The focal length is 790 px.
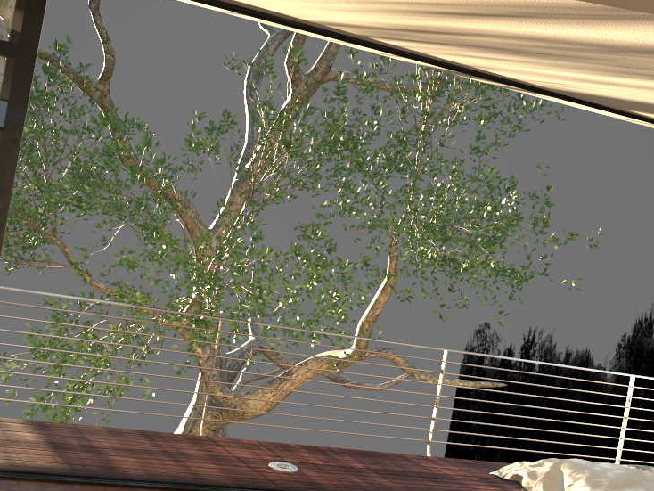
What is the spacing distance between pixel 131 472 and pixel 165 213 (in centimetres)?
418

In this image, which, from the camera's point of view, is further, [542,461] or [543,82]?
[543,82]

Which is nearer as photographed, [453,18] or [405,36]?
[453,18]

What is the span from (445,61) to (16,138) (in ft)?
7.41

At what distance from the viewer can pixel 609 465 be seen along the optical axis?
3702mm

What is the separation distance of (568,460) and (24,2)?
332 centimetres

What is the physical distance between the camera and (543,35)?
2677mm

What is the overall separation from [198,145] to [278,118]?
3.16ft

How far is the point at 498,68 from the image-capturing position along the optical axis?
401 cm

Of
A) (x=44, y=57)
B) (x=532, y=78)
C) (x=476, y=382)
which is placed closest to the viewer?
(x=532, y=78)

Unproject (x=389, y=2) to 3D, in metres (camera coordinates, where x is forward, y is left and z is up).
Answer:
(2.75, -0.22, 0.86)

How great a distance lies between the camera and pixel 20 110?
371 centimetres

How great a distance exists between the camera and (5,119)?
3.69m

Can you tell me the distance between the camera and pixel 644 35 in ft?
7.41

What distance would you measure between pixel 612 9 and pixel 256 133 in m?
12.3

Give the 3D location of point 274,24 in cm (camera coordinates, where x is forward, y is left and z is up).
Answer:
(466, 31, 131)

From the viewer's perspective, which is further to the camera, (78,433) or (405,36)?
(78,433)

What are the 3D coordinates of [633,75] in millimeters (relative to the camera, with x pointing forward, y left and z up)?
(3123, -1223, 680)

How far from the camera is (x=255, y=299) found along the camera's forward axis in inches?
288

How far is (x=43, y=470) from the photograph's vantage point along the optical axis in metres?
3.99

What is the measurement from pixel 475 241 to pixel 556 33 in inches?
242

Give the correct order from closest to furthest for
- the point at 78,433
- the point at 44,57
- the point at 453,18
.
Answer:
the point at 453,18, the point at 78,433, the point at 44,57

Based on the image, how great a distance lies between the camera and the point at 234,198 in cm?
1335
